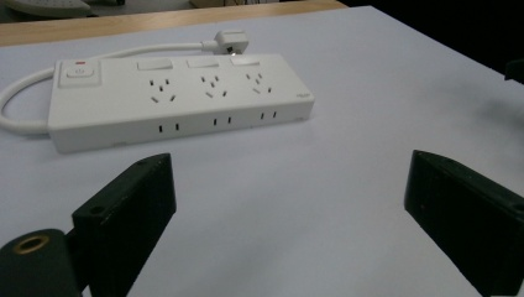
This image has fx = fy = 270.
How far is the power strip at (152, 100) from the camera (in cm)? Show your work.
Actual size ≈ 21.2 cm
Edge pixels: (51, 107), (310, 91)
Size in the image = √((310 − 51)² + (107 − 91)²) = 259 px
Depth = focal length × actual size / size in the image = 270 × 21.2 / 259 = 22.1 cm
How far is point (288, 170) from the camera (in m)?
0.221
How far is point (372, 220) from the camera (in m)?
0.202
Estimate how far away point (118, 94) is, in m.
0.208
